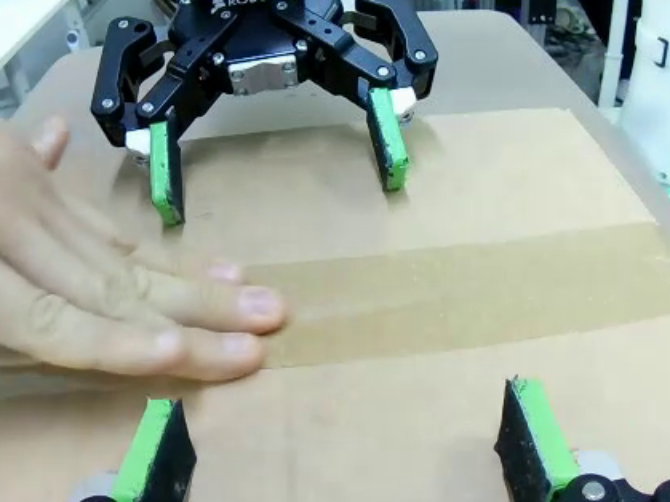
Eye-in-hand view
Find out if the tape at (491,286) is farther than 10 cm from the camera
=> Yep
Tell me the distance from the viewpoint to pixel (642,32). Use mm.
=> 561
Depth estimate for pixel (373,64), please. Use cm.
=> 23.8
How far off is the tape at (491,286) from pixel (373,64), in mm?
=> 108
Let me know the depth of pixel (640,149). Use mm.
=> 622
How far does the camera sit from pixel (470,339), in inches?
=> 7.0
